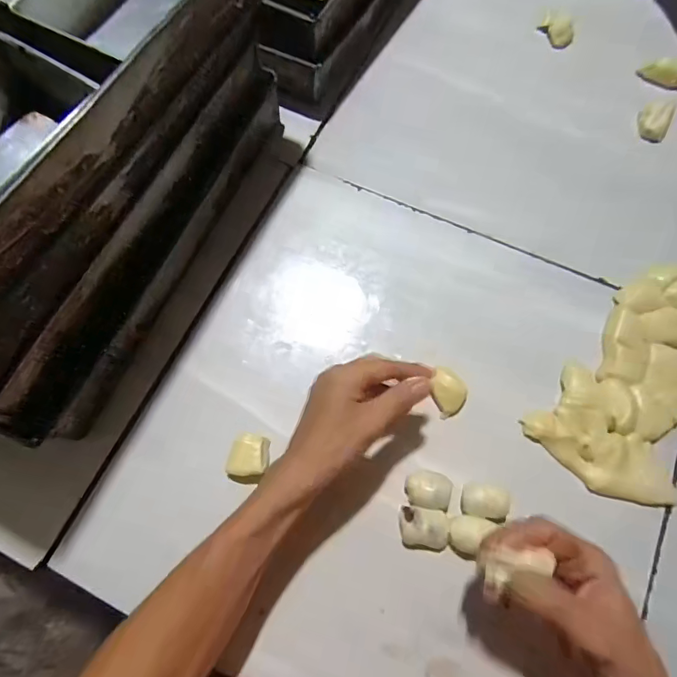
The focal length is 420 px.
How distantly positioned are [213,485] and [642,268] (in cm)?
50.8

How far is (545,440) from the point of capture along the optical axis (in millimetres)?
406

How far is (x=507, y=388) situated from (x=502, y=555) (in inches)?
11.15

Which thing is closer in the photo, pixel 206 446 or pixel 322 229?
pixel 206 446

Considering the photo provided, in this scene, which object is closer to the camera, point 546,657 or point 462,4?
point 546,657

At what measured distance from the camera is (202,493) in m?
0.39

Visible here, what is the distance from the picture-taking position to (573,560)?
27.8 centimetres

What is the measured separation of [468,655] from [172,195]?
496mm

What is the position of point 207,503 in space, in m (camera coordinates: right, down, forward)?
(-0.123, 0.155, 0.392)

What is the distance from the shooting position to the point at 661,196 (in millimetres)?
498

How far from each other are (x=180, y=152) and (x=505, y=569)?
0.44 metres

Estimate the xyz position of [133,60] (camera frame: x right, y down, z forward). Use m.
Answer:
(-0.137, -0.186, 0.278)

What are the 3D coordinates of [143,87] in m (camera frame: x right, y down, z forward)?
(-0.142, -0.182, 0.301)

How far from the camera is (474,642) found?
1.189 ft

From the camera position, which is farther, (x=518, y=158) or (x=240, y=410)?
(x=518, y=158)

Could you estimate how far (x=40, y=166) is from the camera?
253 mm

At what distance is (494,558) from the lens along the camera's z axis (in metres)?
0.28

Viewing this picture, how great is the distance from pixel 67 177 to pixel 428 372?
301mm

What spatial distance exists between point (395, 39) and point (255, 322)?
0.45 meters

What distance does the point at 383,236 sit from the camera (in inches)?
18.74

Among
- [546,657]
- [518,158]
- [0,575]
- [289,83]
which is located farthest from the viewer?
[0,575]

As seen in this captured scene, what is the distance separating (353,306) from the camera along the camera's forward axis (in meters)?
0.47

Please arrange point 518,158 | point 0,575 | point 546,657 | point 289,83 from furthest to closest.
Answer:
point 0,575 > point 518,158 > point 289,83 > point 546,657
